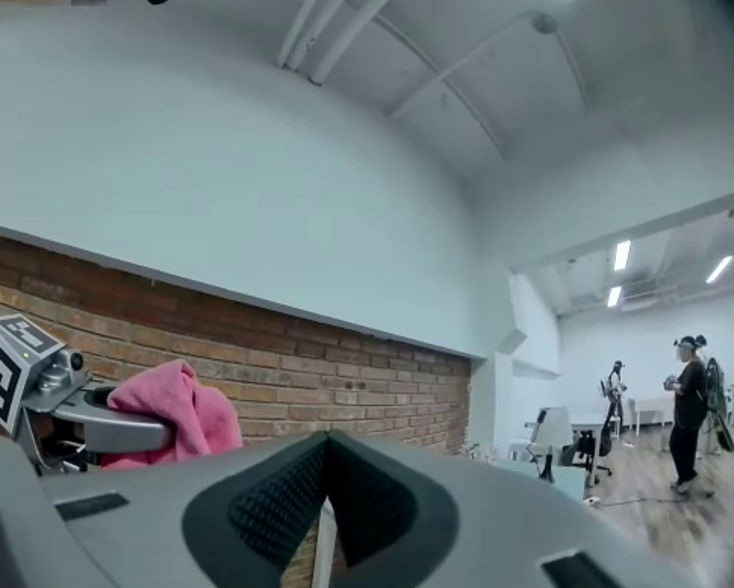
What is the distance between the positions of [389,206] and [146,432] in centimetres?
119.9

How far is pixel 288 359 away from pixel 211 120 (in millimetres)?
921

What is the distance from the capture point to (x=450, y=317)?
4.182 ft

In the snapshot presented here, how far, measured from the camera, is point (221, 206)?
57.8 centimetres

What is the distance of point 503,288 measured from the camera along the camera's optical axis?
5.220 feet

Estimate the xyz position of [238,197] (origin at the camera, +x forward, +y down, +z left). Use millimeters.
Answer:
(620, -311, 392)

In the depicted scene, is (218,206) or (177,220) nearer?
(177,220)

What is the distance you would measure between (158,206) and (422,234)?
1.213 metres

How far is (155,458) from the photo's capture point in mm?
111

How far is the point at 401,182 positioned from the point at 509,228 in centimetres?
103.8

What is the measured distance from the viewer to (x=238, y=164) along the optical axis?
0.643 meters

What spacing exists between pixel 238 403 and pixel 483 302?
5.558ft

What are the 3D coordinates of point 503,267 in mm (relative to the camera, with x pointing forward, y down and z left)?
(1646, -209, -1034)

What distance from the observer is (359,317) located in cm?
82.2

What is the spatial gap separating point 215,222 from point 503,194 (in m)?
2.157

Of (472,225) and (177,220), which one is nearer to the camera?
(177,220)

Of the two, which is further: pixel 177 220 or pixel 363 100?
pixel 363 100

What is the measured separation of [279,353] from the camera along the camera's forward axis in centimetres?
71.9

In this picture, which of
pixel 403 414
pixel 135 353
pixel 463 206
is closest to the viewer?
pixel 135 353

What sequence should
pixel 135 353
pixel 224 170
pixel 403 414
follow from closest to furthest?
1. pixel 135 353
2. pixel 224 170
3. pixel 403 414

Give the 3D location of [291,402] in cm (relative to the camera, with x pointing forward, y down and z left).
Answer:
(70.4, 37.5, 25.5)

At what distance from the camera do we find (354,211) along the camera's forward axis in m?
0.953

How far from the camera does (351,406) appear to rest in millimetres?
865
